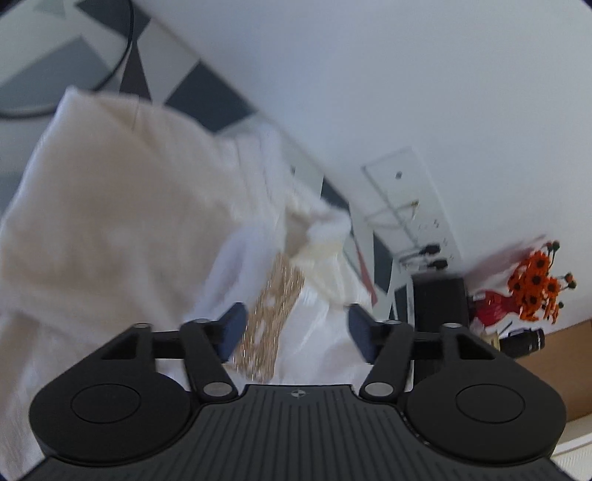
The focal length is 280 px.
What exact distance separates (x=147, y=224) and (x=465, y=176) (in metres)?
0.492

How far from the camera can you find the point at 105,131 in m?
0.153

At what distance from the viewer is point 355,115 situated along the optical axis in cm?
36.1

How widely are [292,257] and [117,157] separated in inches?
8.28

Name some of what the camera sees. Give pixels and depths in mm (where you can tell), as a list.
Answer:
- dark cable (122, 56)
- garment (111, 222): 156 mm
- gold cuff (270, 318)

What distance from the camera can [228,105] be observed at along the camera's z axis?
31.0 cm

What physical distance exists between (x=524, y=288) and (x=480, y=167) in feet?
1.378

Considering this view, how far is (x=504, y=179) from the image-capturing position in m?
0.406

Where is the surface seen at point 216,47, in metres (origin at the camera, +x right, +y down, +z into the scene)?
(-0.105, -0.254, 0.278)

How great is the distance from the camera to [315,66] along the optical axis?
0.989 feet

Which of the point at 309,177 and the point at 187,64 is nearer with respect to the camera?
the point at 187,64

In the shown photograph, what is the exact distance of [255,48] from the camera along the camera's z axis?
0.282 meters

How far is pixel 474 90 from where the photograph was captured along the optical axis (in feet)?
0.924

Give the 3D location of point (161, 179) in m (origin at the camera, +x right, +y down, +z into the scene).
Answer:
(-0.109, -0.052, 0.197)

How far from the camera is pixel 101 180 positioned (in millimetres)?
151

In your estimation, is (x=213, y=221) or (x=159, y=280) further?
(x=213, y=221)

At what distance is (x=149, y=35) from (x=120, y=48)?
53 mm

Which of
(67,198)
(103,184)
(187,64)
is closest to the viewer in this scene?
(67,198)
